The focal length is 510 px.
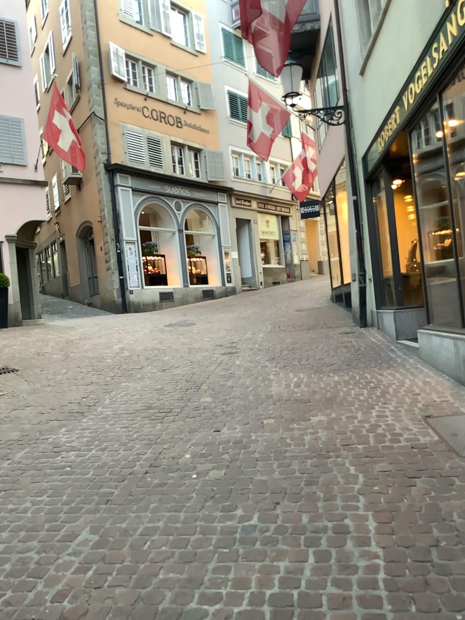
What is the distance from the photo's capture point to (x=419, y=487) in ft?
8.98

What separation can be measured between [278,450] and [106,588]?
1.58 metres

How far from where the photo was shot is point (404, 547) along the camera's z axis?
221 cm

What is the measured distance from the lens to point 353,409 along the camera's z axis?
13.8ft

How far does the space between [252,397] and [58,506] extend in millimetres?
2317

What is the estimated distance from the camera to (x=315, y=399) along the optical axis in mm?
4605

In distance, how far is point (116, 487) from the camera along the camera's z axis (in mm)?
3180

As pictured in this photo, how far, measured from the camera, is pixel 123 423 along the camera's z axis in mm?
4488

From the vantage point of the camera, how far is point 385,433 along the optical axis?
11.8 feet

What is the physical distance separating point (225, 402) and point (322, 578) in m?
2.86

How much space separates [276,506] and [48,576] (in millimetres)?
1138

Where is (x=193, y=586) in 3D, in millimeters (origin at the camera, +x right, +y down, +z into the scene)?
(-156, 1168, 2119)

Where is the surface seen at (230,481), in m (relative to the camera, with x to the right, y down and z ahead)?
(-0.01, 1.07, 3.06)

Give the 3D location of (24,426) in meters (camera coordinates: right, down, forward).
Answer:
(-1.87, 1.11, 4.62)

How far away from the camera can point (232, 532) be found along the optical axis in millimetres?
2484

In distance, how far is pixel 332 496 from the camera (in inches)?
107
